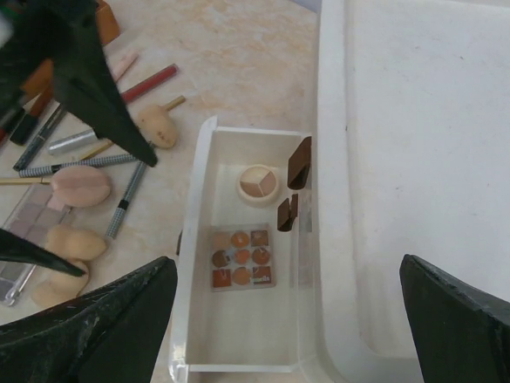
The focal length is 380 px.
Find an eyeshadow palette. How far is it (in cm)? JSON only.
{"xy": [240, 262], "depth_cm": 40.3}
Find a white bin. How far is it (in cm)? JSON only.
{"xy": [486, 117], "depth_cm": 22.5}
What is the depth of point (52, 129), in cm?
46.6
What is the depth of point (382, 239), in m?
0.185
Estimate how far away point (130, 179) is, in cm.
44.7
